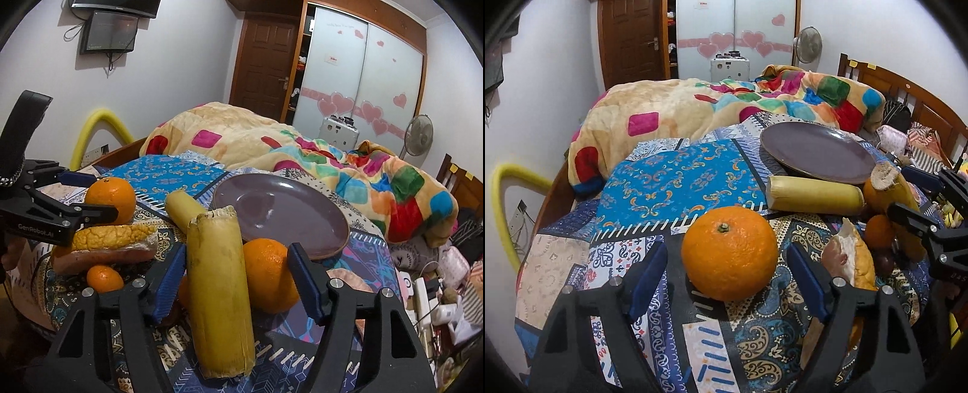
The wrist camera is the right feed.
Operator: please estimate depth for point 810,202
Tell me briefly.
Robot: It's roughly 16.6 cm from the lens.
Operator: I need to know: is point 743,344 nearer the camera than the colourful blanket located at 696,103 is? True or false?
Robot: true
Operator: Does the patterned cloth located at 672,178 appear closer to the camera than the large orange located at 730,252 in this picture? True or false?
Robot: false
